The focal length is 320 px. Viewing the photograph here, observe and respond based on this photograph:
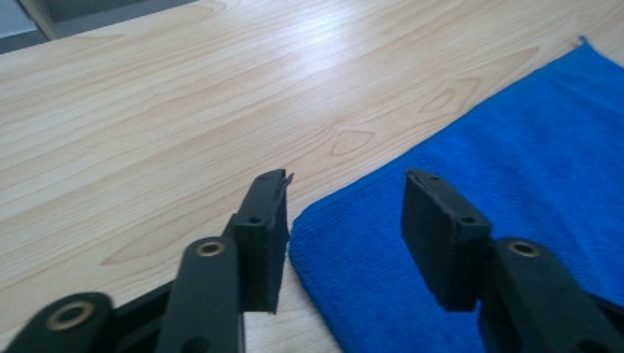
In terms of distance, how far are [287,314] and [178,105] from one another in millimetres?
142

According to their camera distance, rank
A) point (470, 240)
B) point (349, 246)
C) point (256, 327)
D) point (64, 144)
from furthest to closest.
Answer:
point (64, 144), point (349, 246), point (256, 327), point (470, 240)

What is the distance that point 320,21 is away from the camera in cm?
25.6

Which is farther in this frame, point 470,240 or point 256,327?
point 256,327

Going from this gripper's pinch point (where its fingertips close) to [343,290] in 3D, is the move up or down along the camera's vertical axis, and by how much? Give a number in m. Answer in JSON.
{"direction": "down", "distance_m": 0.044}

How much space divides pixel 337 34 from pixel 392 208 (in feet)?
0.497

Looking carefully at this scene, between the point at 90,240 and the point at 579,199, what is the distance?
25.4cm

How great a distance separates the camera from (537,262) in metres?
0.062

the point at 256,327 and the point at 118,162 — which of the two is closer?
the point at 256,327

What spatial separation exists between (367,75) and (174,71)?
0.132m

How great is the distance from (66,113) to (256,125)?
0.115 m

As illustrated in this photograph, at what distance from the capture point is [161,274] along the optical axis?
0.476ft

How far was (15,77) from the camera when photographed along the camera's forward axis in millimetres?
206

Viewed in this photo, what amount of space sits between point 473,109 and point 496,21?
11.7 centimetres

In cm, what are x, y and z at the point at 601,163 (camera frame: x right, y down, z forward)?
(17.0, -0.7, 18.7)

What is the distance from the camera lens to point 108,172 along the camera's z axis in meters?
0.172

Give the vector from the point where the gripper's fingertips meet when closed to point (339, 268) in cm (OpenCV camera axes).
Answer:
(0.3, 3.6, 3.7)

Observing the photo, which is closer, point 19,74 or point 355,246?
point 355,246

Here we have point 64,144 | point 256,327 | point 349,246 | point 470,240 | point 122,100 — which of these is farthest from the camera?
point 122,100

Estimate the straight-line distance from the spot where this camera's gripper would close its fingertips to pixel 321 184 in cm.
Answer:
6.1

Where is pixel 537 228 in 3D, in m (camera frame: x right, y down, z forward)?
(0.116, 0.027, 0.164)

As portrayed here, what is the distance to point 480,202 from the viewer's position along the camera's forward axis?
0.558 ft

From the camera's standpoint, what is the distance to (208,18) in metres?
0.251

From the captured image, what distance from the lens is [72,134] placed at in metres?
0.184

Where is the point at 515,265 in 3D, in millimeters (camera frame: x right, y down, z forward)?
(39, 17, 61)

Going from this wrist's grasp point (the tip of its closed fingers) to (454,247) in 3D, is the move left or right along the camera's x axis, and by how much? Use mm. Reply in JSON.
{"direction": "right", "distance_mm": 22}

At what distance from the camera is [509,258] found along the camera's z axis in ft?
0.207
